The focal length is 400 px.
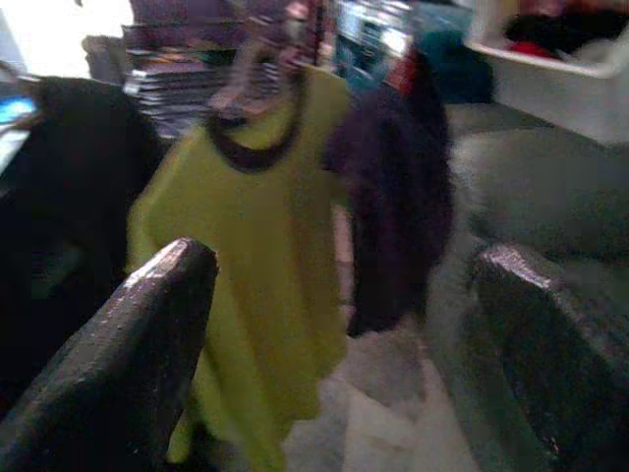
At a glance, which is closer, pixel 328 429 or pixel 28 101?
pixel 28 101

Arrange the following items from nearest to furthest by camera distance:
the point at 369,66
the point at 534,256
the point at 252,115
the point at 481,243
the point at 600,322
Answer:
the point at 600,322 < the point at 534,256 < the point at 252,115 < the point at 481,243 < the point at 369,66

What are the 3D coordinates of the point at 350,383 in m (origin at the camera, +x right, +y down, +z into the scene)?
(0.089, 0.371, 0.957)

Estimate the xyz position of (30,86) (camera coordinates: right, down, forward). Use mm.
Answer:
(-277, -141, 389)

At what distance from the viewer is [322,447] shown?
853 mm

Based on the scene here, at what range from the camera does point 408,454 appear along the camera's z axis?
33.04 inches

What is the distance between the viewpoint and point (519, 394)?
0.079 meters

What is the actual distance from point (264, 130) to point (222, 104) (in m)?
0.062

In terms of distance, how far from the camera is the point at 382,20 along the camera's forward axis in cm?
99.7

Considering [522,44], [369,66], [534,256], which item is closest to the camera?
[534,256]

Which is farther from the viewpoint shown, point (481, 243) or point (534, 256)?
point (481, 243)

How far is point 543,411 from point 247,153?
334 mm

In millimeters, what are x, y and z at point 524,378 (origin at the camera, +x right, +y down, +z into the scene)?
(42, 29, 78)

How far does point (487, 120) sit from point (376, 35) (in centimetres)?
40.6

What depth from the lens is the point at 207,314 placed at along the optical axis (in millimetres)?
95

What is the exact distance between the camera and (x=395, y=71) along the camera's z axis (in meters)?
0.401

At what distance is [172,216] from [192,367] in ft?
0.796

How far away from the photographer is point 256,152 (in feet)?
1.258

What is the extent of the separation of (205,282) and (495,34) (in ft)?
3.172

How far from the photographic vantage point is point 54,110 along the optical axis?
414 mm

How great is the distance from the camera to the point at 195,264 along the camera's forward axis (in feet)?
0.285

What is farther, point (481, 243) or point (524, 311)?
point (481, 243)

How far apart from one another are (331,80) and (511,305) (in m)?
0.439
